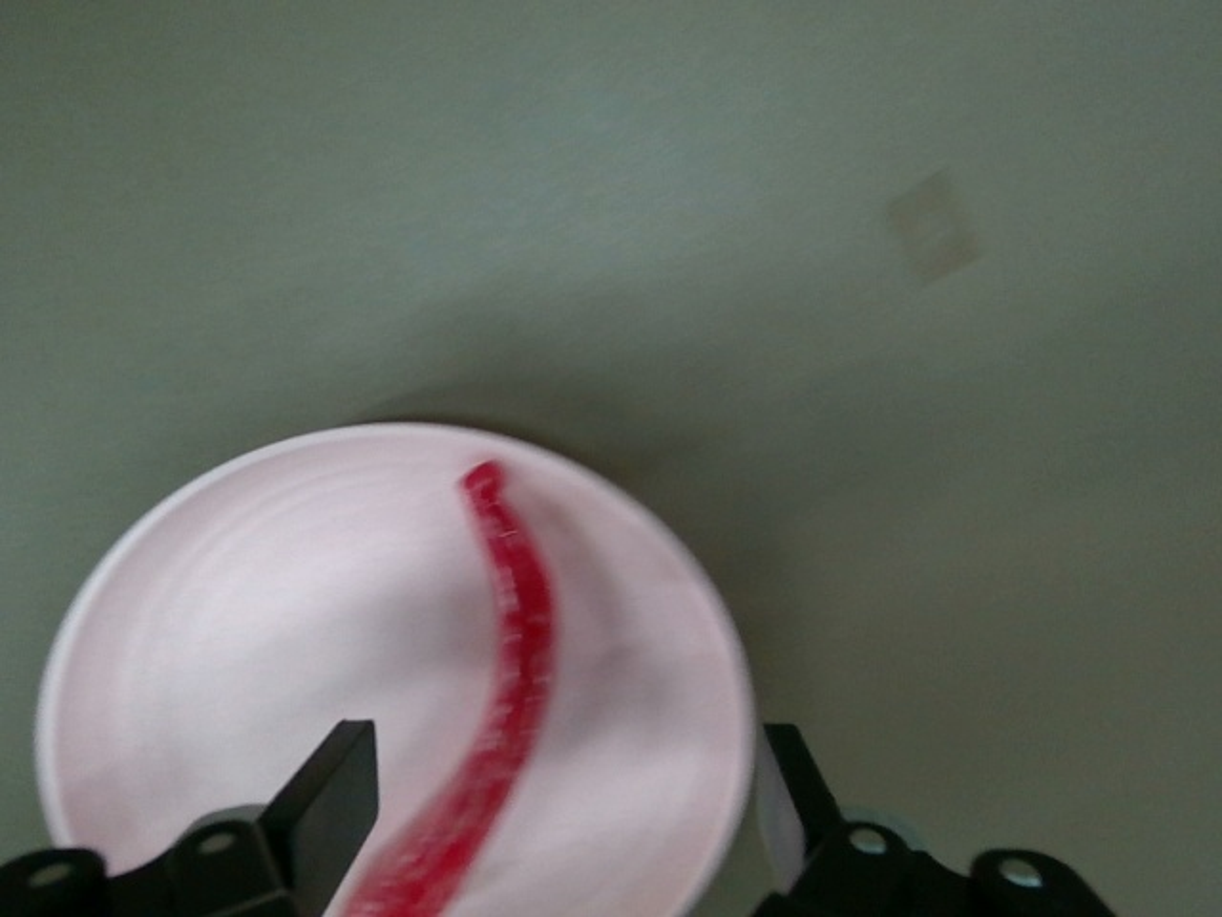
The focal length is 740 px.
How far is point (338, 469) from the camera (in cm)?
20.7
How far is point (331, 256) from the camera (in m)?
0.208
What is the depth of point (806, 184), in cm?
21.6
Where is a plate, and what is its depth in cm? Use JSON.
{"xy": [228, 610], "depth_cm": 21.9}
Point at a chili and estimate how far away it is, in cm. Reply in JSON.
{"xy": [512, 650], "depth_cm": 22.9}
